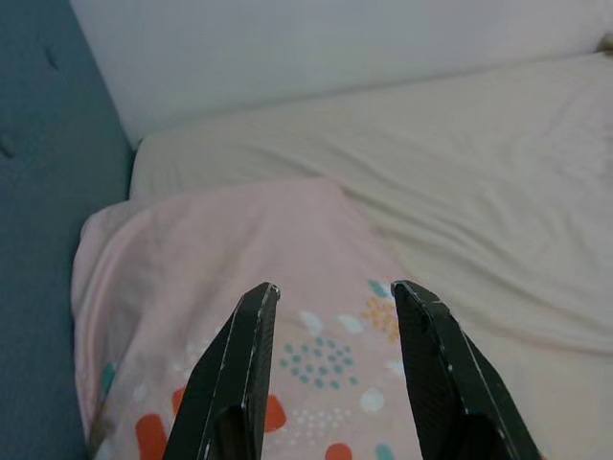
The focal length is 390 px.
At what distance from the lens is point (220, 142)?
807mm

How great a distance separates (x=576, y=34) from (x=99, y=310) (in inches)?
47.80

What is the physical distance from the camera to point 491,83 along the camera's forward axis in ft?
3.04

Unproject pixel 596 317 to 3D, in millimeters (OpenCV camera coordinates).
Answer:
(355, 109, 474)

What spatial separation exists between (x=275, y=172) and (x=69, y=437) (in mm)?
510

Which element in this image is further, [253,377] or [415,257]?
[415,257]

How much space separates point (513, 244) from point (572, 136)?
1.300 ft

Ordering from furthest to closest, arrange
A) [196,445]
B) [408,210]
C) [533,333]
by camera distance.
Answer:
1. [408,210]
2. [533,333]
3. [196,445]

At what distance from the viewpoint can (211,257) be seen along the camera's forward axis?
1.364 ft

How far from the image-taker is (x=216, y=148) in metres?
0.79

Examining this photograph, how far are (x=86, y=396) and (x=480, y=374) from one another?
382mm

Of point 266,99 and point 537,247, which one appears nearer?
point 537,247

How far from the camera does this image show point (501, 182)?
66.9cm

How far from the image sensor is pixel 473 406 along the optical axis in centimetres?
6.6

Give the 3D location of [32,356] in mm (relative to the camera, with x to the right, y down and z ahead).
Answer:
(-216, 100, 305)

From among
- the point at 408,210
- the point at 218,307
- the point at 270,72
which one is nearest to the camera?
the point at 218,307

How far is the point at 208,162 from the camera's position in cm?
76.0

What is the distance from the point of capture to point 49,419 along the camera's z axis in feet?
1.00

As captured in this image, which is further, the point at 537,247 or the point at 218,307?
the point at 537,247

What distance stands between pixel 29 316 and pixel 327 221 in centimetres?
31.4

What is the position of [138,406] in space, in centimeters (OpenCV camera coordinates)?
(-13.3, 14.0, 30.5)

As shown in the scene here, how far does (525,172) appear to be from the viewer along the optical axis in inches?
27.22

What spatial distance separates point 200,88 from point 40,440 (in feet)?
2.29
